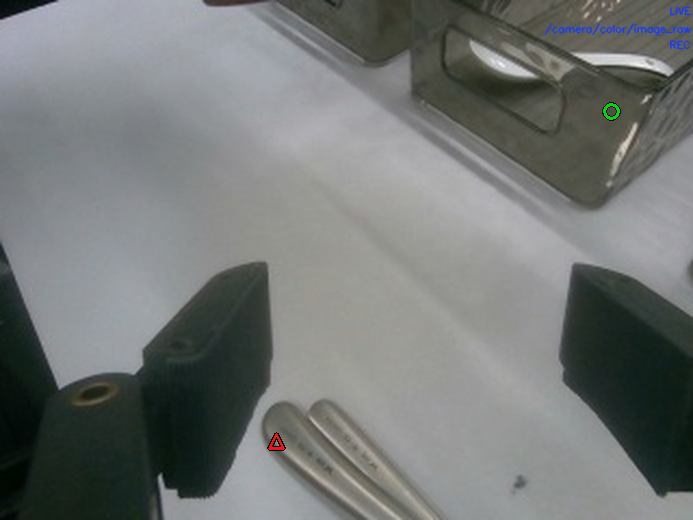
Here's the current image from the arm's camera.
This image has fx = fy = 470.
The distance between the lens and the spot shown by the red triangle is 193 mm.
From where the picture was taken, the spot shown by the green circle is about 199 mm away.
